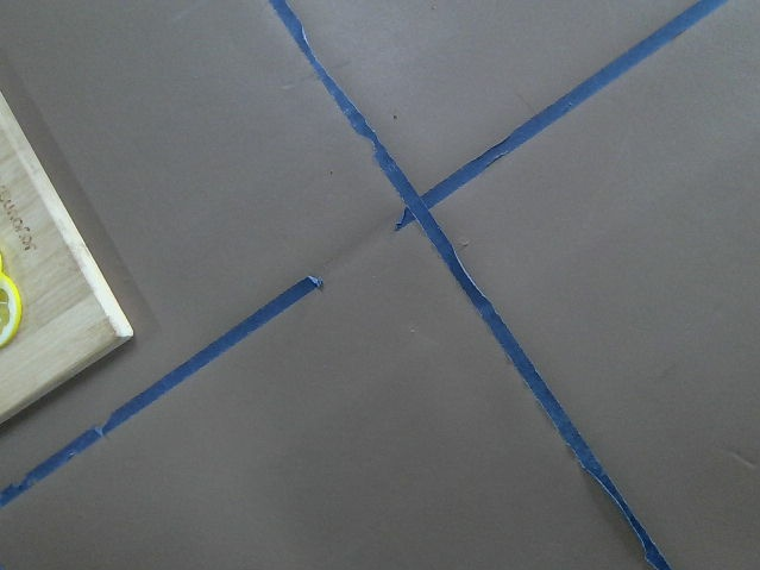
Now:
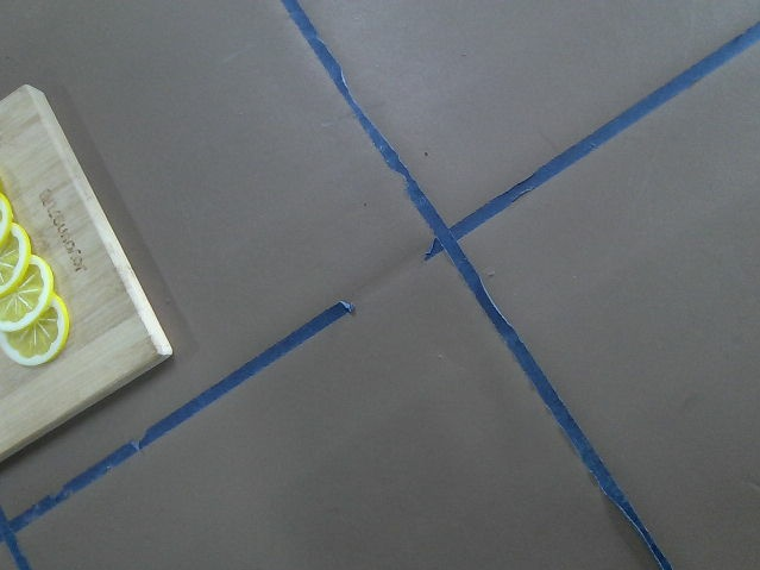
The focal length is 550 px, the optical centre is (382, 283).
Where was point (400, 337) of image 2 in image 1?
[371, 312]
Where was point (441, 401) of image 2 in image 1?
[415, 377]
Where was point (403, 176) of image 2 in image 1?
[371, 141]
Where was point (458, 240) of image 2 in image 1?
[430, 209]
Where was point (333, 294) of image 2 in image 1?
[300, 268]
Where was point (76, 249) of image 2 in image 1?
[25, 226]
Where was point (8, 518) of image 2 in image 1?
out of view
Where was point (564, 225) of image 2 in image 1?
[540, 191]
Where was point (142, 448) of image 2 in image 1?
[106, 433]
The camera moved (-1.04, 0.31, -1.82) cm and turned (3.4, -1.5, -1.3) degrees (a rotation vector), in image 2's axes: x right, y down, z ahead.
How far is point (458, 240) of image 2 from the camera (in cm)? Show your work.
In image 1: (430, 209)
Lens distortion: small
With the camera's turn undone = (430, 209) rotated by (-3.4, 1.5, 1.3) degrees = (446, 243)
Disparity in x = 446 - 458 = -12 px
Pixels from centre = 446 - 382 = 64 px
Depth = (focal length * move right - pixels from centre * move ahead) / disparity = (550 * (-1.04) - 64 * (-1.82)) / (-12) = (-572 - (-116.48)) / (-12) = -455.52 / (-12) = 38.0 cm
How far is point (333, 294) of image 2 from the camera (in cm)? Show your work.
In image 1: (300, 268)
Lens distortion: small
With the camera's turn undone = (300, 268) rotated by (-3.4, 1.5, 1.3) degrees = (315, 299)
Disparity in x = 315 - 333 = -18 px
Pixels from centre = 315 - 382 = -67 px
Depth = (focal length * move right - pixels from centre * move ahead) / disparity = (550 * (-1.04) - (-67) * (-1.82)) / (-18) = (-572 - 121.94) / (-18) = -693.94 / (-18) = 38.6 cm
